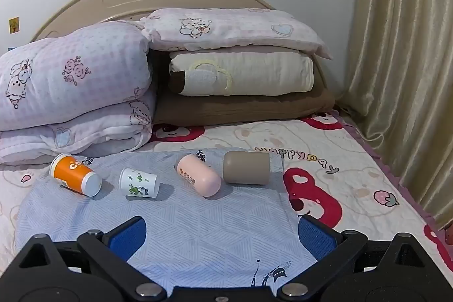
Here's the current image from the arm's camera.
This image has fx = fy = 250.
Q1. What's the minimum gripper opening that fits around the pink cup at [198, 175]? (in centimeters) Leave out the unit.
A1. 5.6

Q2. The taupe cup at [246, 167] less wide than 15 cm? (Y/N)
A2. Y

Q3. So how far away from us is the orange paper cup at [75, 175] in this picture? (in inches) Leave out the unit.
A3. 20.2

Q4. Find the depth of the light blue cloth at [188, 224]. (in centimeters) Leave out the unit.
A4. 49.2

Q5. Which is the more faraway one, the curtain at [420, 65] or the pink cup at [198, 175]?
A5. curtain

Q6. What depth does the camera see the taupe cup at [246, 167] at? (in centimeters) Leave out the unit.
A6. 54.7

